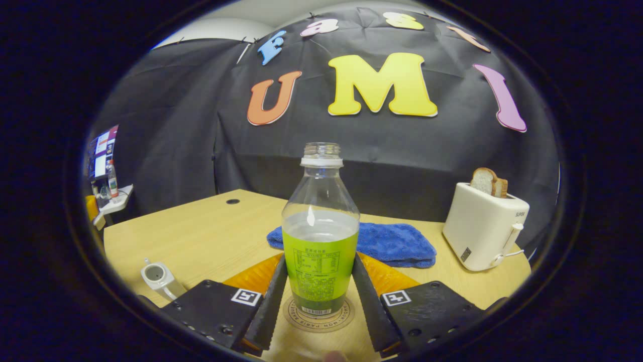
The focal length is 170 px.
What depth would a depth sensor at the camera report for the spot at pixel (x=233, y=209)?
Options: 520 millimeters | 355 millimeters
520 millimeters
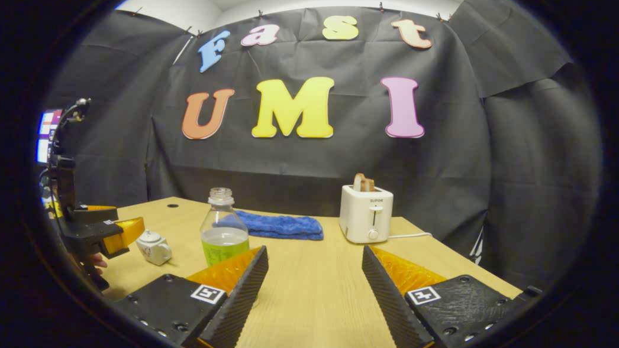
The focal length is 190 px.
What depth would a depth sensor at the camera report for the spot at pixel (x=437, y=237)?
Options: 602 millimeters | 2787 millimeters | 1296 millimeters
602 millimeters
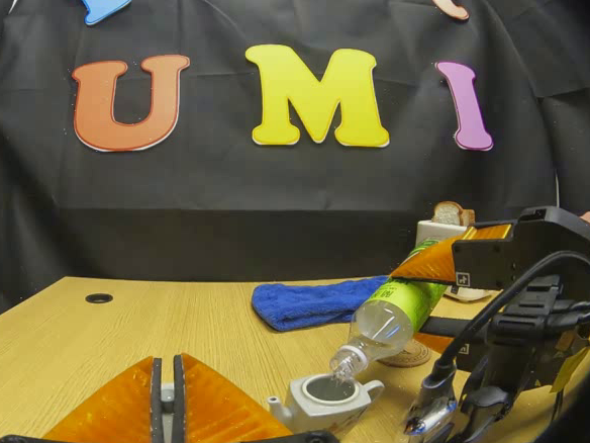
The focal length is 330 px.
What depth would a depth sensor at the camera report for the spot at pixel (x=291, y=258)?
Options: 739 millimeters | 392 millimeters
739 millimeters
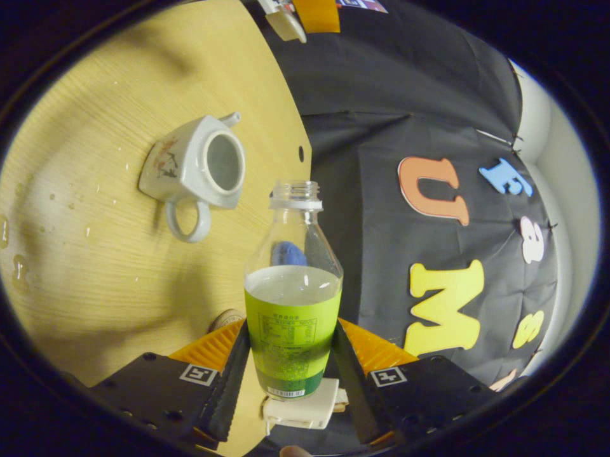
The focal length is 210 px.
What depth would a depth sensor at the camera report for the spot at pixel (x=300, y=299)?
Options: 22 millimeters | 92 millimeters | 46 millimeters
92 millimeters
